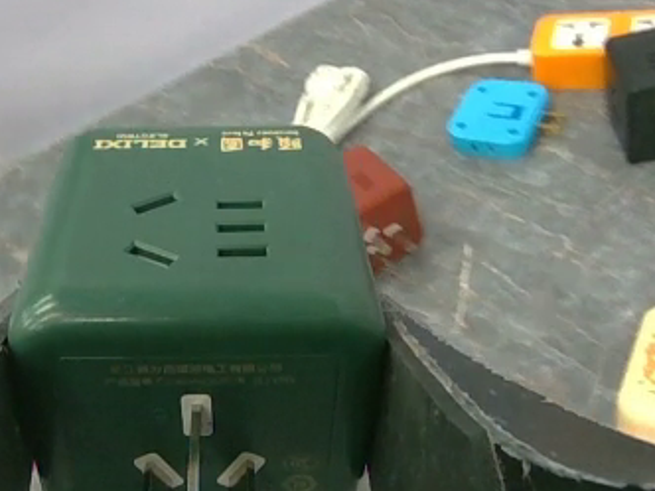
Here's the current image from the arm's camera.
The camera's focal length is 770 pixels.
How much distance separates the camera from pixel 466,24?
66.2cm.
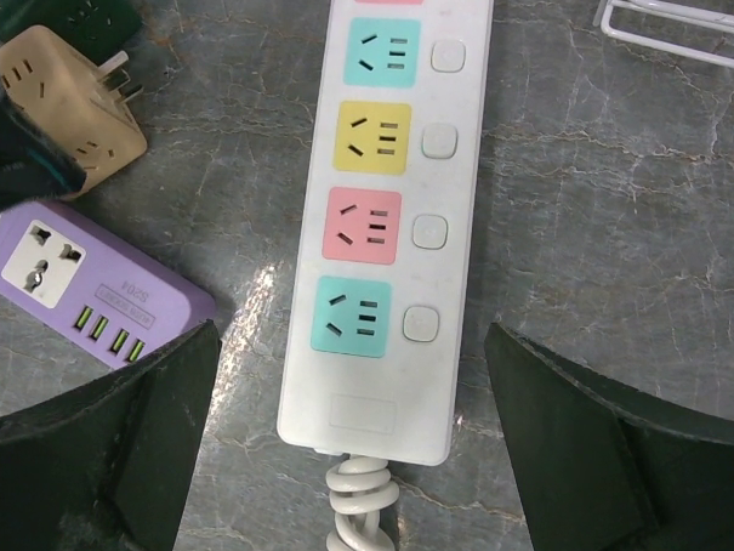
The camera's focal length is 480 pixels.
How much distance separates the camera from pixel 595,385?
9.4cm.
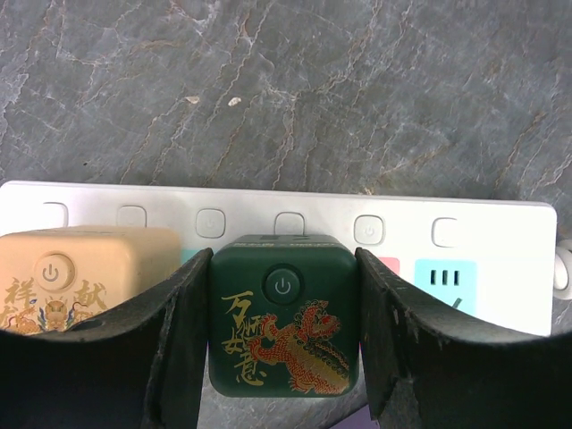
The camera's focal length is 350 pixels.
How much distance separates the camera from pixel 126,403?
6.9cm.
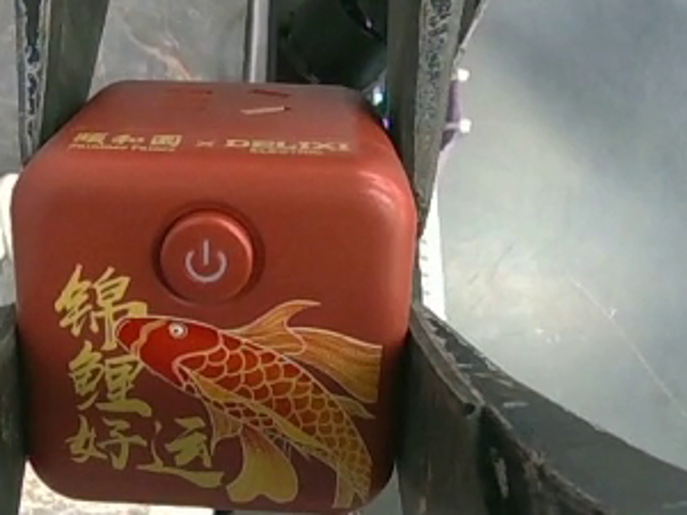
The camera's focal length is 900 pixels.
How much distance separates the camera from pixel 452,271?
54.5cm.
